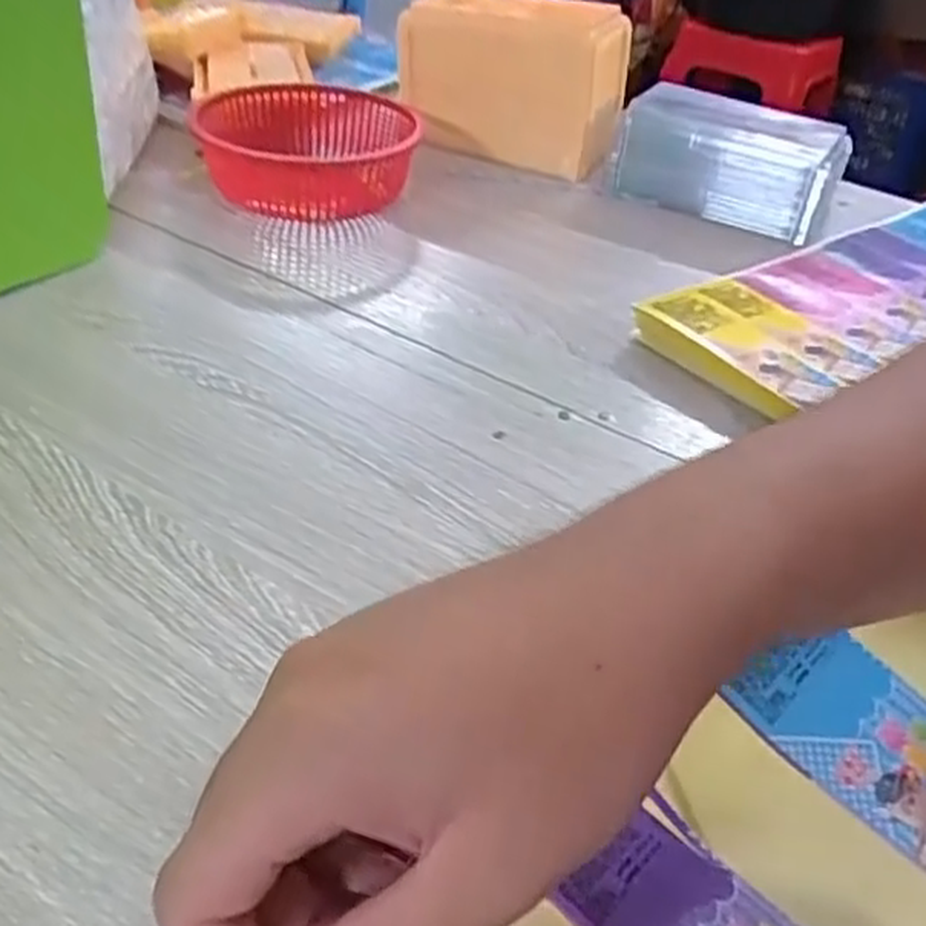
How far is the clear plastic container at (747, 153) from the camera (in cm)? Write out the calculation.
Opposite edges: (620, 131), (838, 184)
Actual span ≈ 14.7 cm
Span in pixels = √((838 − 620)² + (184 − 131)²) = 224 px
Focal length ≈ 930 px
Depth = focal length × actual span / span in pixels = 930 × 14.7 / 224 = 61.0 cm
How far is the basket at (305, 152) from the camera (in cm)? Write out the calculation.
Opposite edges: (191, 132), (421, 132)
Actual span ≈ 14.4 cm
Span in pixels = 421 − 191 = 230 px
Depth = focal length × actual span / span in pixels = 930 × 14.4 / 230 = 58.2 cm
